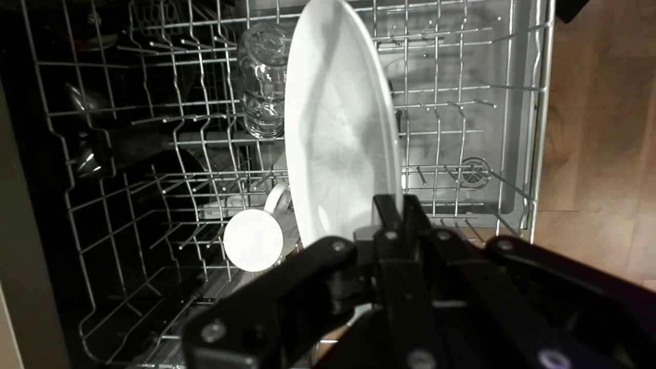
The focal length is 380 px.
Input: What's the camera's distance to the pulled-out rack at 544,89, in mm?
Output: 362 mm
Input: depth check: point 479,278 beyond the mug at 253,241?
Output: no
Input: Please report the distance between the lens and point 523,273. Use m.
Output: 0.113 m
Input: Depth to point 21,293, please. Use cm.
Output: 30.1 cm
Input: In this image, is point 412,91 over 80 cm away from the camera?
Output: no
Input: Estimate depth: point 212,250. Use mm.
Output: 625 mm
